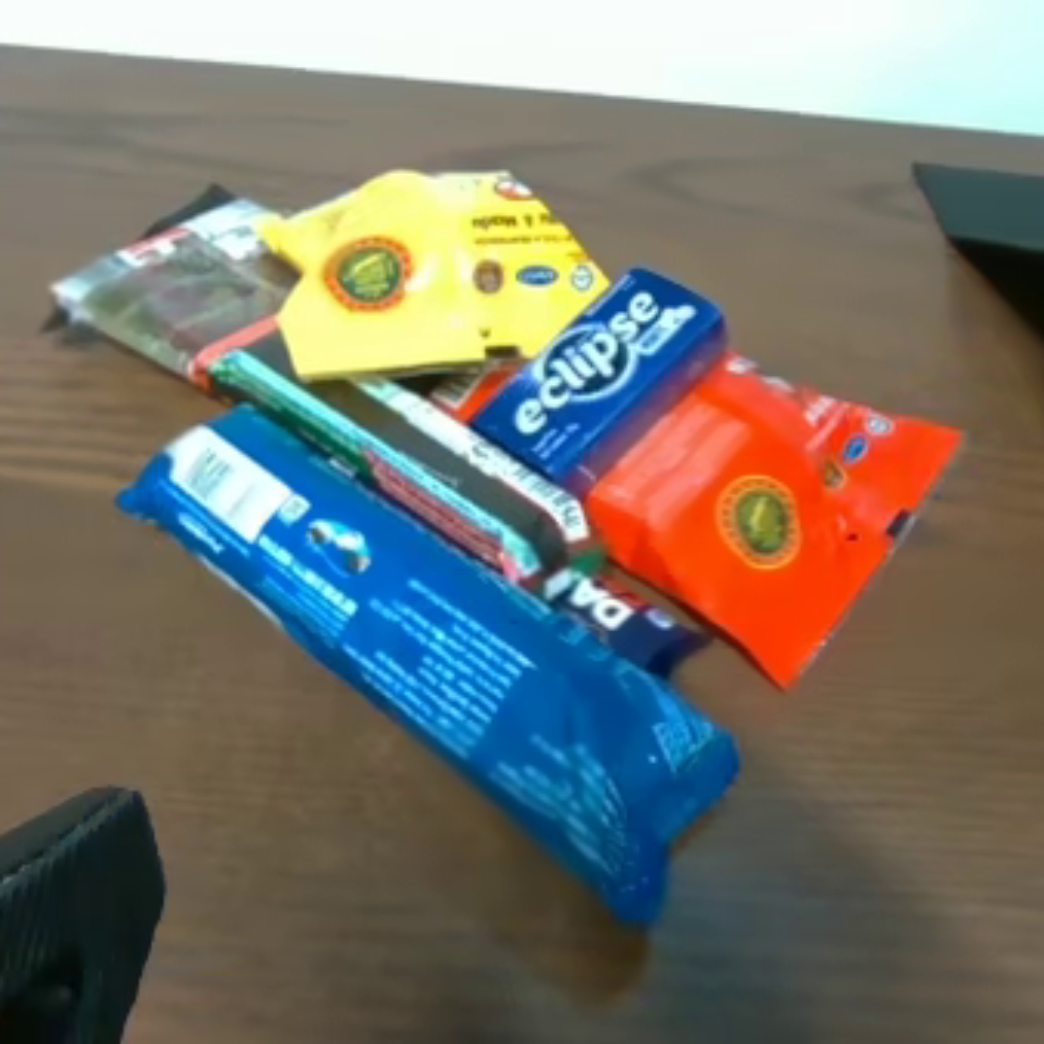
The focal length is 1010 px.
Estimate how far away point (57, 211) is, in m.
0.432
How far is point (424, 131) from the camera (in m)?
0.525
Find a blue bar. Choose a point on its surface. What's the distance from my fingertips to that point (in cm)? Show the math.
Where the fingertips would meet: at (601, 844), depth ~ 9.5 cm
Blue bar: at (433, 659), depth ~ 23.6 cm
Ahead = object depth - fingertip depth = 23.6 - 9.5 = 14.1 cm
Right of the fingertips ~ -4.1 cm
Down from the fingertips ~ 0.6 cm
Straight-line distance = sqrt(ahead**2 + right**2 + down**2) = sqrt(14.1**2 + (-4.1)**2 + 0.6**2) = 14.7 cm
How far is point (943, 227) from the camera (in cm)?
49.9
